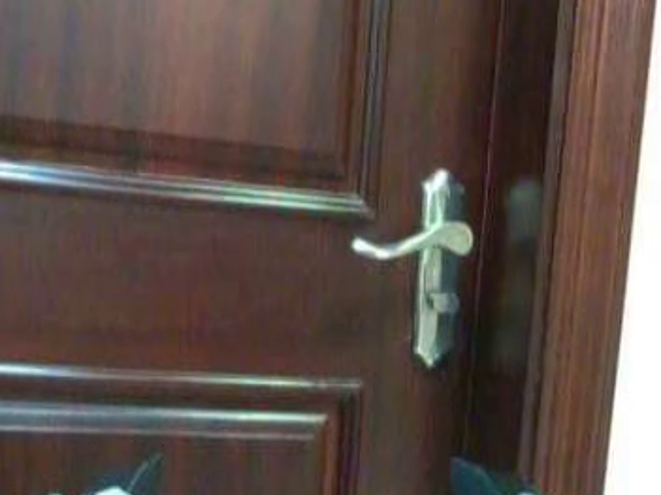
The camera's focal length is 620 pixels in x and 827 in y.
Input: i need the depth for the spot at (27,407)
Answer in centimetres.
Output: roughly 52.9 cm
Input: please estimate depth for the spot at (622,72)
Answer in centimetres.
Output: roughly 53.2 cm
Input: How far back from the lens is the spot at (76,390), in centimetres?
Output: roughly 54.0 cm
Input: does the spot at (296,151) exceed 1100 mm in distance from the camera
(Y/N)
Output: N
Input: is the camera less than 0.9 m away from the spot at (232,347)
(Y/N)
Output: Y
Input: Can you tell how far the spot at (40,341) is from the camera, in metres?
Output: roughly 0.529 m
